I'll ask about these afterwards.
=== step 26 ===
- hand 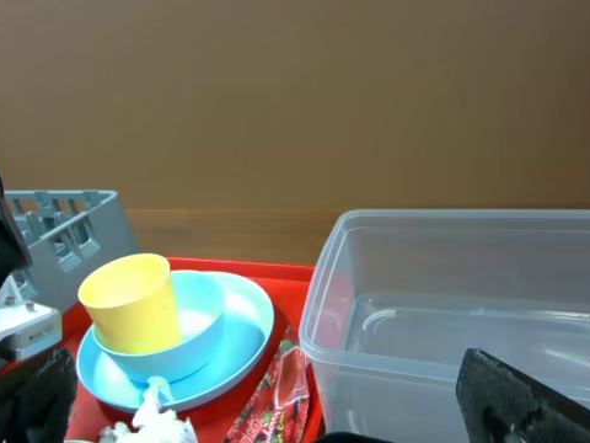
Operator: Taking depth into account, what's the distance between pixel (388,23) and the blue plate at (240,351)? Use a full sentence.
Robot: The estimated distance from the blue plate at (240,351) to pixel (388,23) is 43.0 centimetres.
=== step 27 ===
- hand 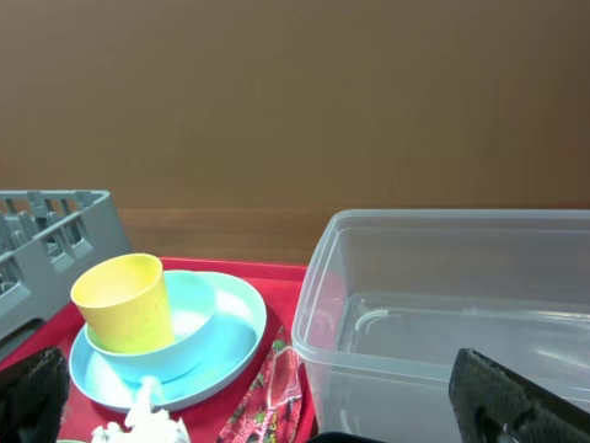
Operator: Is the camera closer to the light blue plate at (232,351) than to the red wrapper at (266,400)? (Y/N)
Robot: N
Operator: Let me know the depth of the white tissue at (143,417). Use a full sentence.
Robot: Seen from the camera, the white tissue at (143,417) lies at a depth of 27.0 centimetres.
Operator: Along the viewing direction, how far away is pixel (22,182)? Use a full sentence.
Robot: The camera sees pixel (22,182) at a depth of 75.6 centimetres.
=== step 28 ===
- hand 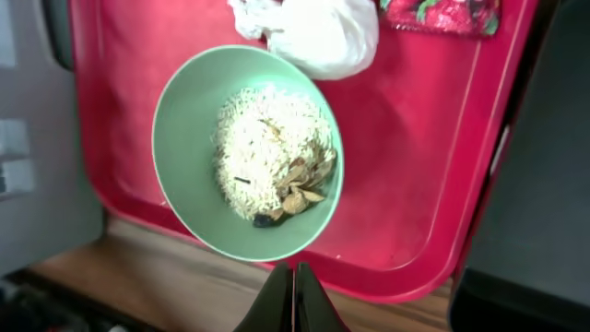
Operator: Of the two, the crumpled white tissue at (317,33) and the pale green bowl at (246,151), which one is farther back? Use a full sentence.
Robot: Of the crumpled white tissue at (317,33) and the pale green bowl at (246,151), the more remote from the camera is the pale green bowl.
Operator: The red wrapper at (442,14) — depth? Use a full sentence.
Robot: The red wrapper at (442,14) has a depth from the camera of 14.7 centimetres.
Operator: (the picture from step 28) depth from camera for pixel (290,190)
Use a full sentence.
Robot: From the lens, pixel (290,190) is about 19.3 centimetres away.
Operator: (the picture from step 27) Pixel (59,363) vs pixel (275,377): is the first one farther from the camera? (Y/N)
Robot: N
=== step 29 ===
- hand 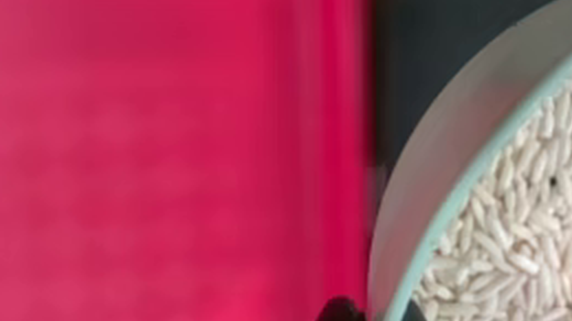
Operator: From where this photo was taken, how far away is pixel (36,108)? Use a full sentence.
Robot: The z-distance from the camera to pixel (36,108) is 23.9 centimetres.
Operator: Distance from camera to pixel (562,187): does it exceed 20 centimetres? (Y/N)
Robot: N
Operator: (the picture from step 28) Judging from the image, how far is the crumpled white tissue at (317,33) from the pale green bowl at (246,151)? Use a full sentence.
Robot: The Euclidean distance from the crumpled white tissue at (317,33) to the pale green bowl at (246,151) measures 8.6 centimetres.
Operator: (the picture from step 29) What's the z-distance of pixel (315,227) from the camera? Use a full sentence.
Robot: From where the picture was taken, pixel (315,227) is about 25.5 centimetres away.
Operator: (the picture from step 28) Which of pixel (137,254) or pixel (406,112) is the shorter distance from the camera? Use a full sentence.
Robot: Of pixel (137,254) and pixel (406,112), the camera is closer to pixel (406,112).
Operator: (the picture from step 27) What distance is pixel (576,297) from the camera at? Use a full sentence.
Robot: The distance between the lens and pixel (576,297) is 35.2 centimetres.
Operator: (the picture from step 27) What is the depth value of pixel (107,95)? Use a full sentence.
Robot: The photo places pixel (107,95) at a depth of 62.9 centimetres.
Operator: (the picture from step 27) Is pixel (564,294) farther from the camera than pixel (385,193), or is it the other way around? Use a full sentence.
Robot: Checking pixel (564,294) against pixel (385,193), the farther from the camera turns out to be pixel (385,193).
